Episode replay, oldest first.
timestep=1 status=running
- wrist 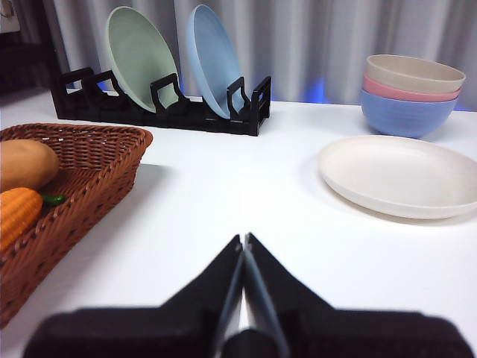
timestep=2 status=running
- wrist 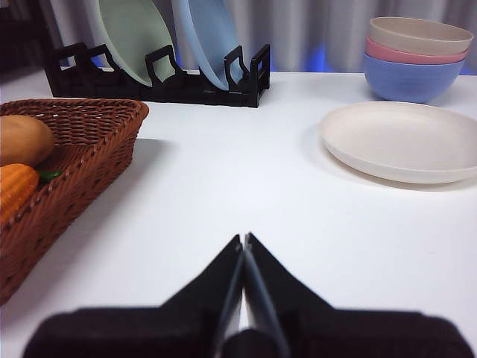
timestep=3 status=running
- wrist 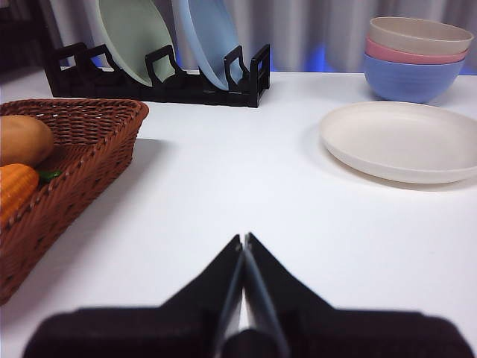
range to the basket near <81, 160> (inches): 11.0
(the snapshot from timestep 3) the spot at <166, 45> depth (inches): 26.3
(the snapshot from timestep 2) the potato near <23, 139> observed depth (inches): 13.3
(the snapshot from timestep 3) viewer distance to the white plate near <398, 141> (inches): 16.8
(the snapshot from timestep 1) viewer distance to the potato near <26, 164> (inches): 13.5
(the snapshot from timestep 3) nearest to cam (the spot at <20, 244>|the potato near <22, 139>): spot at <20, 244>
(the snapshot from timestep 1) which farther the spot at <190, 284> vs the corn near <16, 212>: corn near <16, 212>
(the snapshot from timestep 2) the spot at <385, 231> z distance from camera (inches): 11.5
